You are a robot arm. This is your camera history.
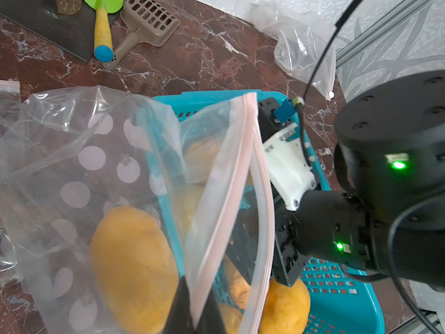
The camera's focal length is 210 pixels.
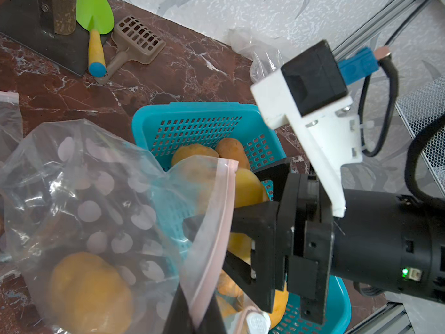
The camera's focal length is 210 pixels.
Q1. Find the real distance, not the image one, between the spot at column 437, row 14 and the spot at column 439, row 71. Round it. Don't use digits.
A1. Fourteen centimetres

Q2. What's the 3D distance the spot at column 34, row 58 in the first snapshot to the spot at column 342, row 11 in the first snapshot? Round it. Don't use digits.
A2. Seventy-six centimetres

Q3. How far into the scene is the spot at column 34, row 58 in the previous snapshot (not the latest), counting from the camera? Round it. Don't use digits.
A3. Twenty-six centimetres

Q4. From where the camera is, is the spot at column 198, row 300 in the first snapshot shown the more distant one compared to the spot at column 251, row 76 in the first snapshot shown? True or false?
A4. False

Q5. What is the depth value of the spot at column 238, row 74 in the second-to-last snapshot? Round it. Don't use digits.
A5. Forty-nine centimetres

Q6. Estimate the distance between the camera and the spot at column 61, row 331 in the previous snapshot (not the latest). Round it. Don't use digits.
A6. Twenty centimetres

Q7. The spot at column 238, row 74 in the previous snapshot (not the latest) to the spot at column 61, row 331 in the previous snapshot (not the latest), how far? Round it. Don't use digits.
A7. Forty-nine centimetres

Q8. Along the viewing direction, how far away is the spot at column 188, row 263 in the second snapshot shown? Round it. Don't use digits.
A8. Eight centimetres

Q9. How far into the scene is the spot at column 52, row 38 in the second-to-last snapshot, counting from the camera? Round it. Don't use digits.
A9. Twenty-eight centimetres

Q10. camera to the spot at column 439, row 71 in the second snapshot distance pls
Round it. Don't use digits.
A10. Sixty-four centimetres

